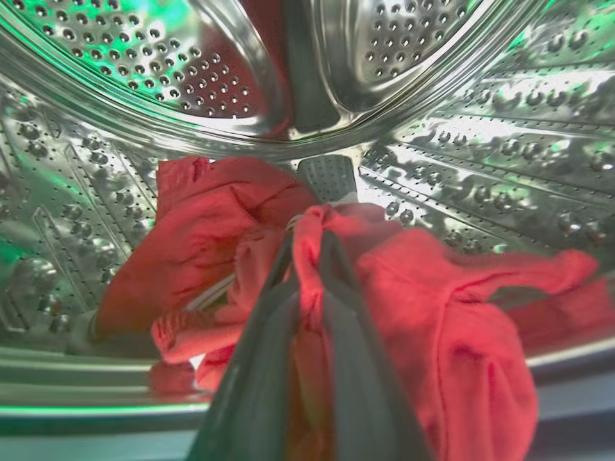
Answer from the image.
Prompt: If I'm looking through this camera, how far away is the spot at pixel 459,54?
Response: ~33.2 centimetres

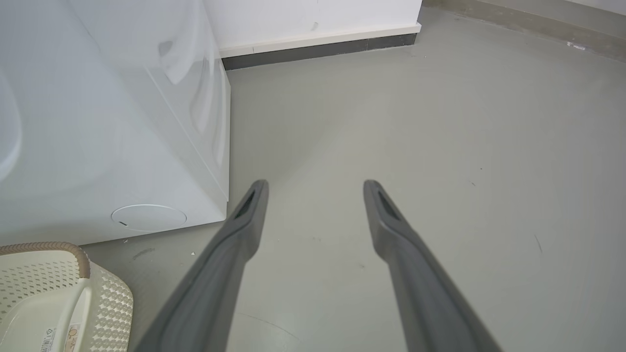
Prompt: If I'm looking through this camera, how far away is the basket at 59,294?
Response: ~40.7 centimetres

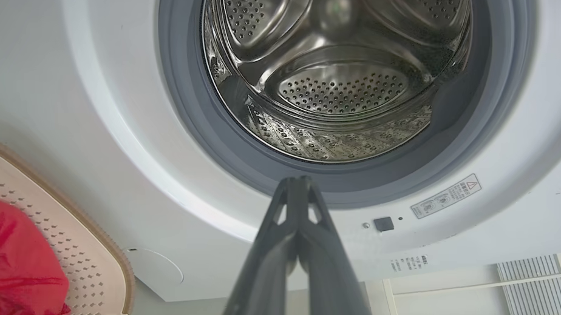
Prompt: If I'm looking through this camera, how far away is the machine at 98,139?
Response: ~36.1 centimetres

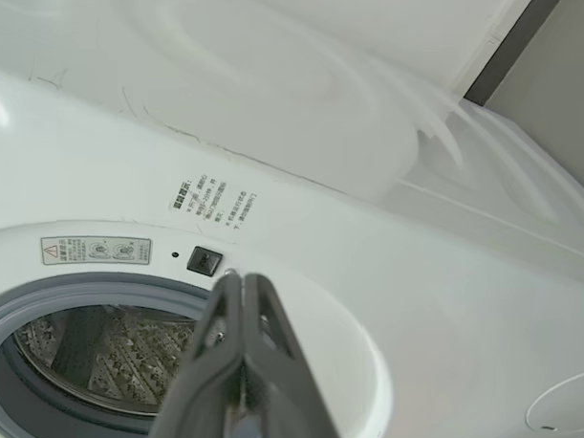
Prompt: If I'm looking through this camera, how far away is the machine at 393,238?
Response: ~32.3 centimetres

